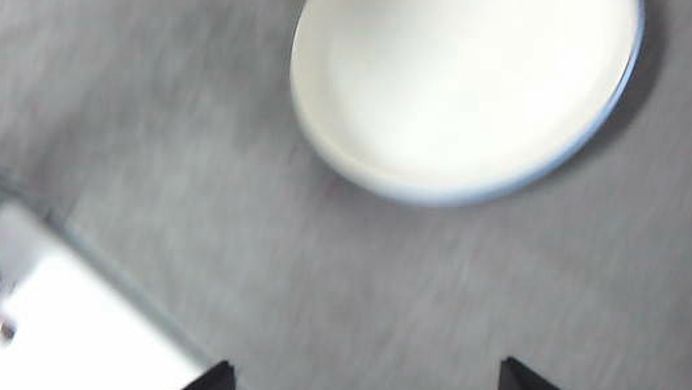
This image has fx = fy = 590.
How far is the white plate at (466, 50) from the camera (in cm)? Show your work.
Actual size ~ 20.8 cm
Edges: (292, 63), (633, 63)
Size in the image = 633 - 292 = 341 px
Depth = focal length * actual size / size in the image = 590 * 20.8 / 341 = 36.0 cm
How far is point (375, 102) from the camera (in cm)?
38.9
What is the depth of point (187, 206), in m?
0.439
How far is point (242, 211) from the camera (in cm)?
41.8
